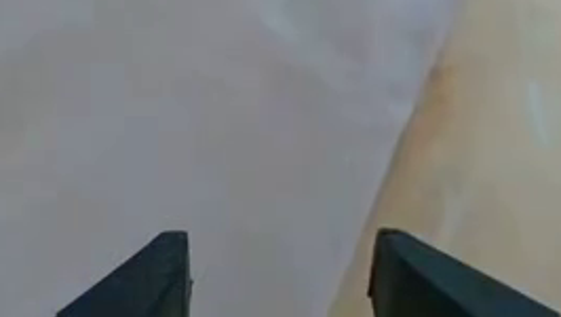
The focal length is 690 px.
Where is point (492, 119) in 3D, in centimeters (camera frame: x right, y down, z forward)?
(4.4, -0.8, 15.2)

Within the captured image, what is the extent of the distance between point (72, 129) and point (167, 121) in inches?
0.88

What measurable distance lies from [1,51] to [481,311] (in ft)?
0.404

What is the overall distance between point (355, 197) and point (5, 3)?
93 millimetres

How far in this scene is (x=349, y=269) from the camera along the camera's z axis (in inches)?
6.00

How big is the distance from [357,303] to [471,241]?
0.028 meters

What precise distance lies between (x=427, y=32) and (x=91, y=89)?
7.6 centimetres

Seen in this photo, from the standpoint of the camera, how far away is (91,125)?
0.153 metres

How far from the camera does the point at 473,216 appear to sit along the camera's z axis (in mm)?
152

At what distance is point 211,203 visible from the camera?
0.502 feet

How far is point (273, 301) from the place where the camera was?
15.3cm

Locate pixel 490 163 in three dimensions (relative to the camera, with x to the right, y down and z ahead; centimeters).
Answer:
(4.4, 0.1, 15.2)

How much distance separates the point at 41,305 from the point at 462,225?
96 mm

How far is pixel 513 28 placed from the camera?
0.152 meters

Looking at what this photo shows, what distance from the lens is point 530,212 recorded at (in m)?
0.152

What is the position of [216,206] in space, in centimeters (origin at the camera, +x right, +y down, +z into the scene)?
(-1.5, 1.1, 15.3)

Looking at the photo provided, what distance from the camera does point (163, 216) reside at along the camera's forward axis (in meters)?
0.153

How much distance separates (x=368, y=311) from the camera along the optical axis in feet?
0.500
